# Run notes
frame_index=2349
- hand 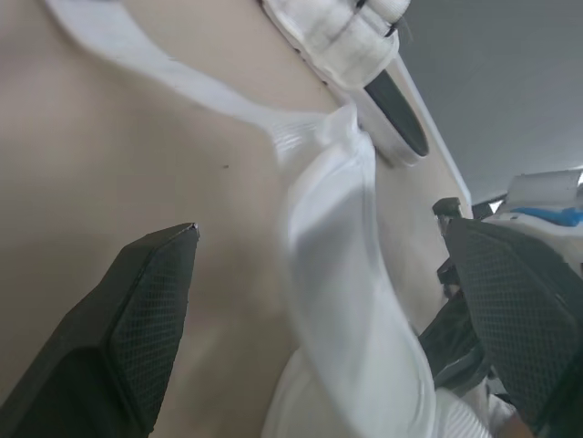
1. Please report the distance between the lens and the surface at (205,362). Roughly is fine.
11 cm
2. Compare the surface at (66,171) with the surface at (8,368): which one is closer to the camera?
the surface at (8,368)
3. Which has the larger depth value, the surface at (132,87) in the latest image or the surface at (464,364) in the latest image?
the surface at (464,364) in the latest image
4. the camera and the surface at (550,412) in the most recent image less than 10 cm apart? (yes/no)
yes
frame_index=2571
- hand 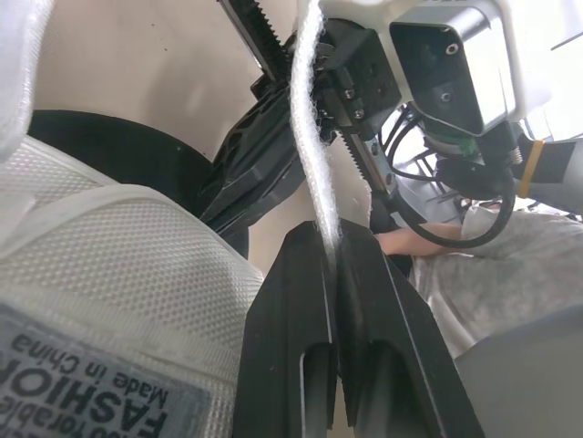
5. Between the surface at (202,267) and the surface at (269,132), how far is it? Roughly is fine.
6 cm
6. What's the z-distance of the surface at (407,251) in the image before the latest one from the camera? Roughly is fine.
30 cm
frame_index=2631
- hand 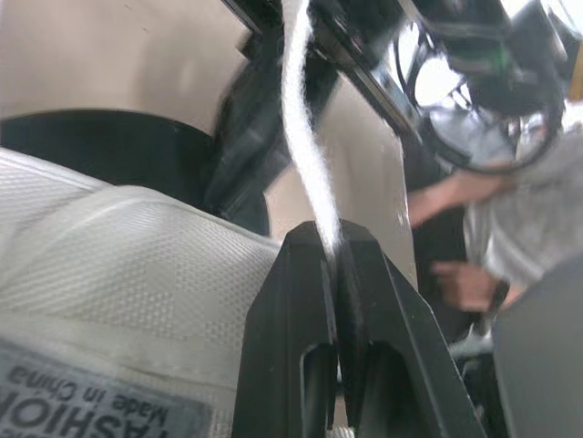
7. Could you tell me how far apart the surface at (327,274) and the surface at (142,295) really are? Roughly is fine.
4 cm
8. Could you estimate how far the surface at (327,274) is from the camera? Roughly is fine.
7 cm
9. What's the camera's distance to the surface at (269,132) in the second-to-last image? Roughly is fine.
14 cm
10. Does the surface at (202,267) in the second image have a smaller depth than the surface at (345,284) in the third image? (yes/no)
no
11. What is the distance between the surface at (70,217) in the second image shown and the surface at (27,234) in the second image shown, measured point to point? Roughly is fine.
1 cm
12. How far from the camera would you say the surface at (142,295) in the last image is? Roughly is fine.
8 cm
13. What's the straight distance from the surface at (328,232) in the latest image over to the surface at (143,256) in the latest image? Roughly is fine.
4 cm
